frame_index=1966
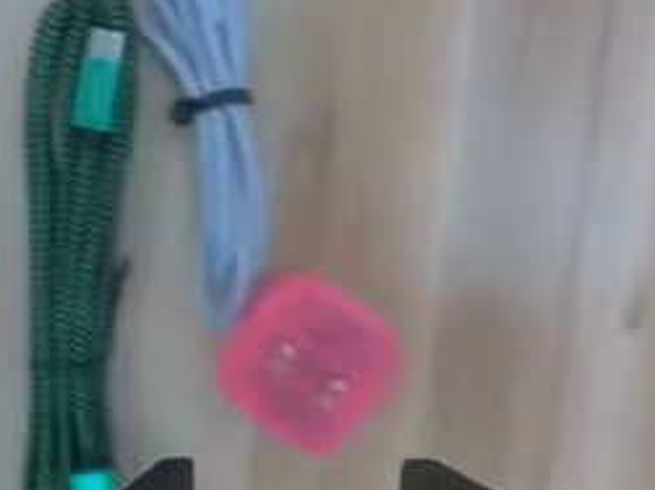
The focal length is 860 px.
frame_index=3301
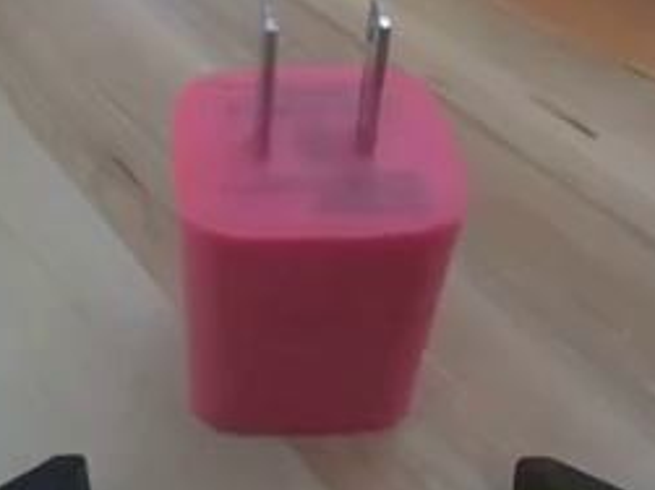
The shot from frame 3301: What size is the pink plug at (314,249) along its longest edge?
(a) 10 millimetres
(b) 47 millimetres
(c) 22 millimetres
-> (b) 47 millimetres
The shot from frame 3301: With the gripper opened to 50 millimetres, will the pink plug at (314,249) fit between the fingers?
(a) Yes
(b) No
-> (a) Yes
